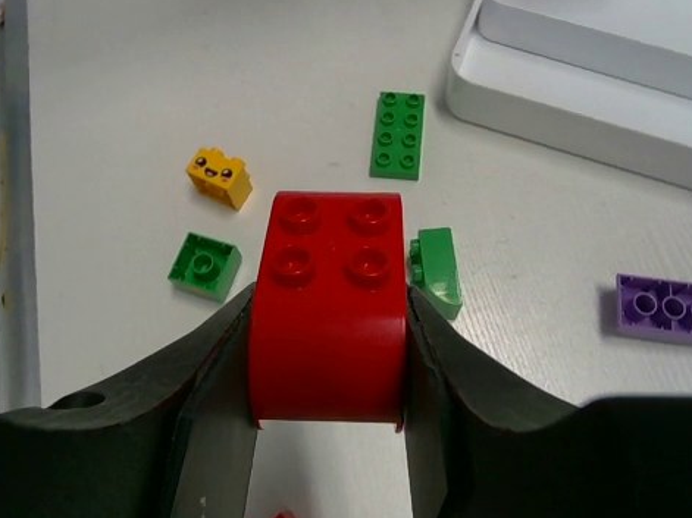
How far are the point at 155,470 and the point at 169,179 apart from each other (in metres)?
0.35

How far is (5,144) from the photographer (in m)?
0.42

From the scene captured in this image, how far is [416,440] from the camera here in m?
0.10

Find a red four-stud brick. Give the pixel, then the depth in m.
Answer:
(332, 305), 0.121 m

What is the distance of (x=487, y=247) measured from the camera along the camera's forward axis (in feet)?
1.19

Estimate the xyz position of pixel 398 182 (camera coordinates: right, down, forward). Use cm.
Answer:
(3.5, -5.1, 38.1)

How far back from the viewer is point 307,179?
386 mm

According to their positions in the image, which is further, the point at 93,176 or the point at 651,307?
the point at 93,176

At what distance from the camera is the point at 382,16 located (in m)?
0.43

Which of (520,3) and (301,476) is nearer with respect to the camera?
(301,476)

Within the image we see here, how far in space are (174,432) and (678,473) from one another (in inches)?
2.26

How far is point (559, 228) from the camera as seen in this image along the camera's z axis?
1.193ft

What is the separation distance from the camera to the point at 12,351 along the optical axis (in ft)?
1.19

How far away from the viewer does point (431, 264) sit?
0.33 metres

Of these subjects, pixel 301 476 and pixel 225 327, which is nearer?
pixel 225 327

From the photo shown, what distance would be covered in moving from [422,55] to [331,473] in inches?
11.51

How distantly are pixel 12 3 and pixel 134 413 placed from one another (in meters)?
0.52

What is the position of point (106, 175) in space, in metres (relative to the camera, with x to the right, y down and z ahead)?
(-0.164, -0.058, 0.395)
